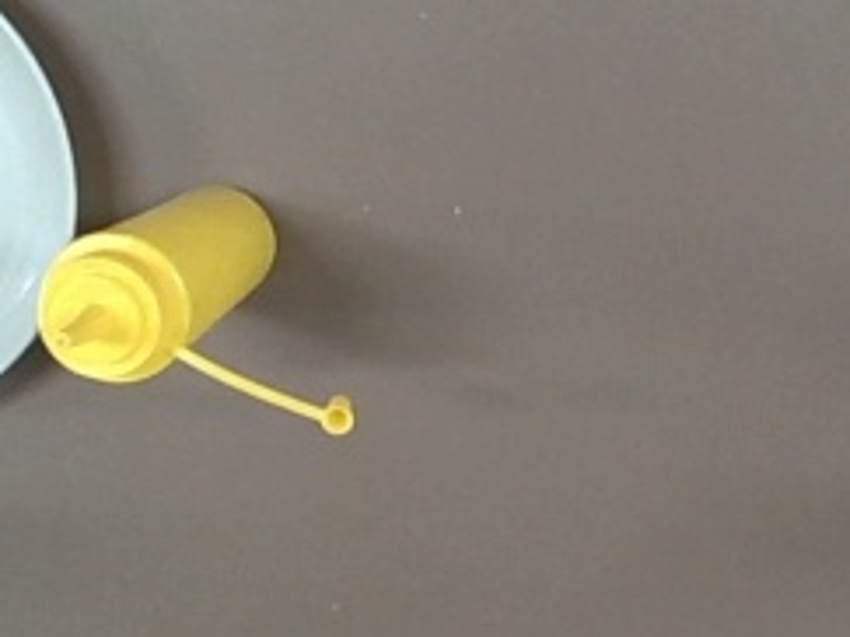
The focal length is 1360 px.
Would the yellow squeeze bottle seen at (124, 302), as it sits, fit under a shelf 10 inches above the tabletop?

yes

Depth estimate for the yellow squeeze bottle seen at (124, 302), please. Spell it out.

sixteen inches

